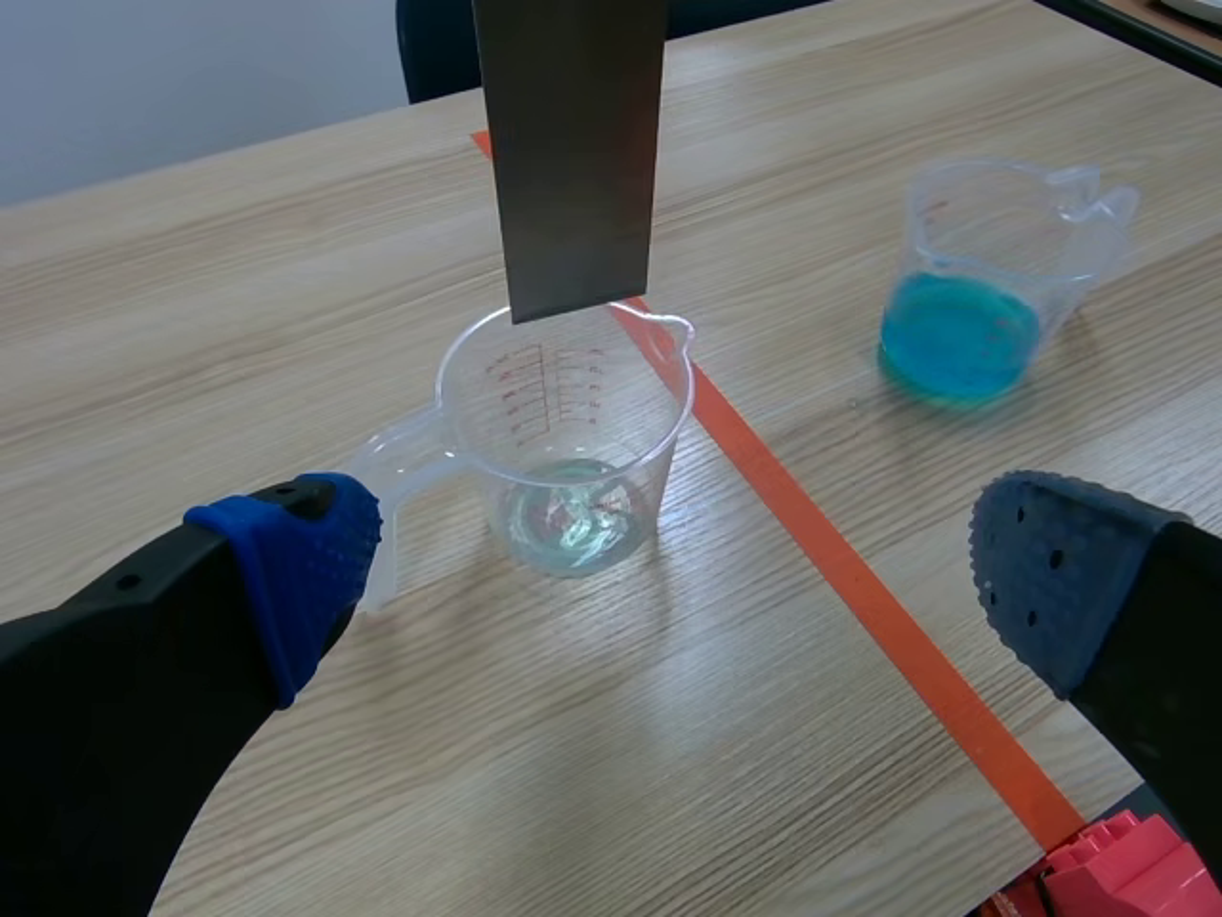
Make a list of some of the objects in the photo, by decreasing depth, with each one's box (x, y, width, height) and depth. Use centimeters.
dark chair: [397, 0, 424, 103], 59.5 cm
clear plastic measuring cup: [880, 160, 260, 243], 39.6 cm
clear plastic measuring cup: [348, 304, 345, 307], 36.2 cm
blue liquid: [880, 273, 159, 130], 35.7 cm
orange tape strip: [693, 367, 392, 483], 28.1 cm
red plastic object: [983, 812, 239, 105], 21.7 cm

